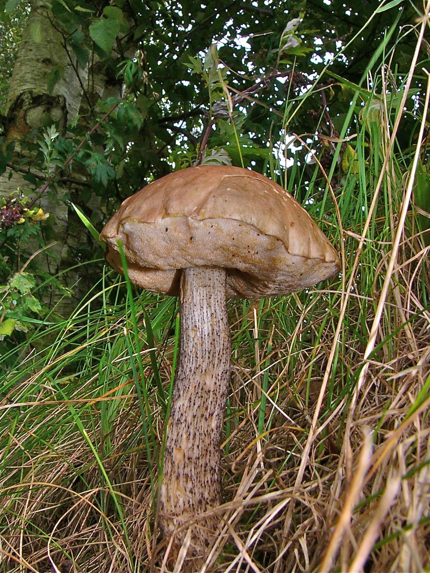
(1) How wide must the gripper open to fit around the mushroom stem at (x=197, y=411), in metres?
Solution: 0.025 metres
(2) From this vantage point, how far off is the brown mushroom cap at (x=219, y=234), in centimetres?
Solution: The brown mushroom cap at (x=219, y=234) sits about 20.6 centimetres away.
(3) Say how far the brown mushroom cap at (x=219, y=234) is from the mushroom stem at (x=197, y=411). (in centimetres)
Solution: About 8.6 centimetres, straight-line.
